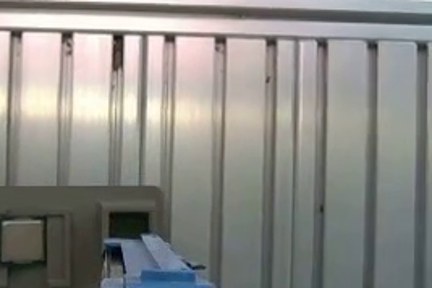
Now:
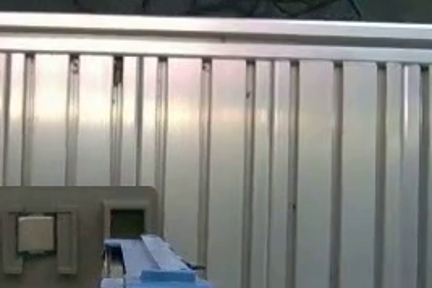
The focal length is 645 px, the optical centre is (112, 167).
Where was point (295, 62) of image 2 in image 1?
[322, 42]
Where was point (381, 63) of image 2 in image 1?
[421, 43]
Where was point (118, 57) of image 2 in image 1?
[118, 36]
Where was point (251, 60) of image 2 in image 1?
[272, 40]
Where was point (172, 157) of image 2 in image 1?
[180, 153]
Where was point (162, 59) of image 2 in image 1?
[169, 38]
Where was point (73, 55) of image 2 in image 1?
[66, 34]
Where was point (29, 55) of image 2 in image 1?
[16, 34]
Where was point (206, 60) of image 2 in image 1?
[219, 40]
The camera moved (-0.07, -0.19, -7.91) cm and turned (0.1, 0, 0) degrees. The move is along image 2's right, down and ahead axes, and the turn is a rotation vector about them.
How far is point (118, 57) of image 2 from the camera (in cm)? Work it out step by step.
Match in image 1: (118, 36)
Lens distortion: small
Corrected for the turn = (118, 36) rotated by (-0.1, 0, 0) degrees = (118, 37)
Shift in y = 37 - 57 = -20 px
Pixels from centre = 37 - 167 = -130 px
Depth = (focal length · move down - pixels from centre · move ahead) / shift = (645 · (-0.19) - (-130) · (-7.91)) / (-20) = (-122.55 - 1028.3) / (-20) = -1150.85 / (-20) = 57.5 cm
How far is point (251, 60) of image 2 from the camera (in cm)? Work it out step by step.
Match in image 1: (272, 40)
Lens distortion: small
Corrected for the turn = (272, 40) rotated by (-0.1, 0, 0) degrees = (272, 41)
Shift in x = 272 - 251 = 21 px
Pixels from centre = 272 - 112 = 160 px
Depth = (focal length · move right - pixels from centre · move ahead) / shift = (645 · (-0.07) - 160 · (-7.91)) / 21 = (-45.15 - (-1265.6)) / 21 = 1220.45 / 21 = 58.1 cm
